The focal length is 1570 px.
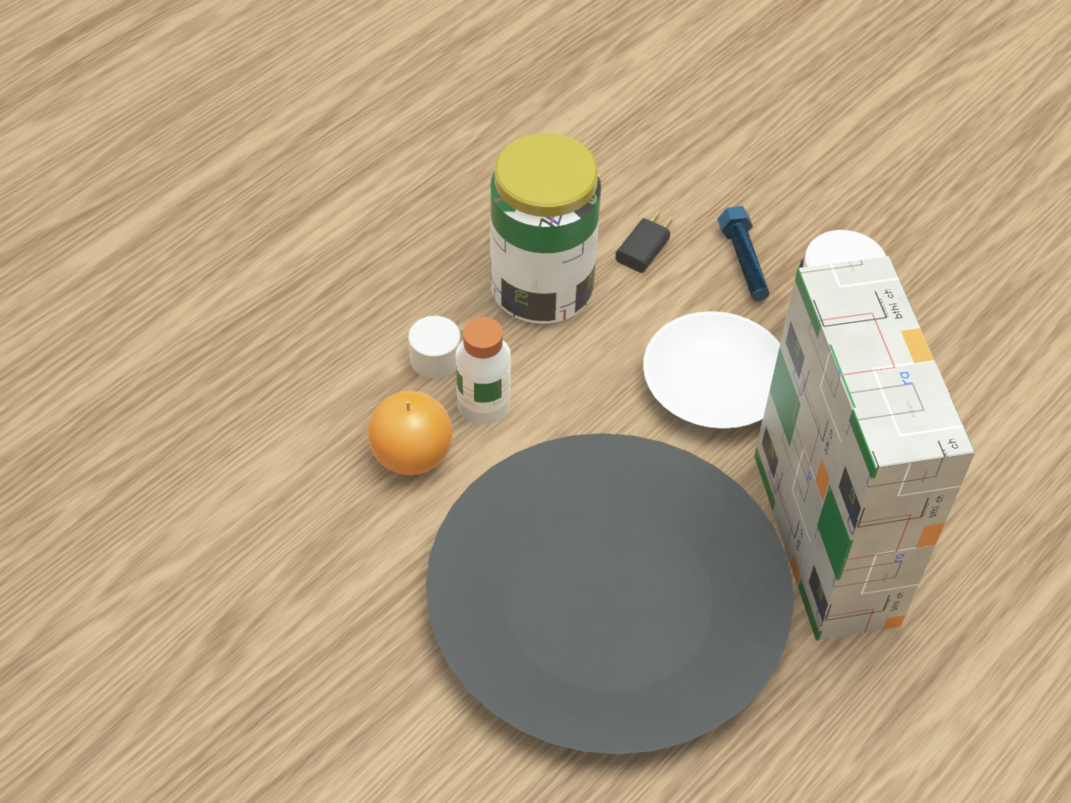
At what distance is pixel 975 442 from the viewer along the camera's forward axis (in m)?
1.244

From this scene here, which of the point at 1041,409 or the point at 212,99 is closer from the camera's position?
the point at 1041,409

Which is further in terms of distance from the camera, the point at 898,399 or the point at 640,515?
the point at 640,515

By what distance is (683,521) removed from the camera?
118.6cm

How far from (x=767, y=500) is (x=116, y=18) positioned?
803 mm

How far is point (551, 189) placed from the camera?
1203 mm

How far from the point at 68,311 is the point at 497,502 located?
1.340ft

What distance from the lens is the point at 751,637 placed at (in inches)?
44.08

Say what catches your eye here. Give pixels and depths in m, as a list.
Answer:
- box (858, 446): 0.983 m
- bolt (746, 254): 1.334 m

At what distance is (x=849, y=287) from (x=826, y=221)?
0.354m

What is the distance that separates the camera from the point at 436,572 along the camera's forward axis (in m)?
1.138

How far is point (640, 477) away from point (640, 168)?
346 millimetres

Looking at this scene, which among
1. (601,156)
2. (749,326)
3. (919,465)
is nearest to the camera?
(919,465)

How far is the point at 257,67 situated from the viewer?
4.886ft

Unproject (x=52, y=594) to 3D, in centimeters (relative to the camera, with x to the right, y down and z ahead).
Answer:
(-35.2, 14.1, 114.6)

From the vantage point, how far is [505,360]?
120.0 centimetres

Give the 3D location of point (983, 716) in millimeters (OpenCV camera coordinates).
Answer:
(314, 221, 1102)

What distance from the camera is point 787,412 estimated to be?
112.4cm
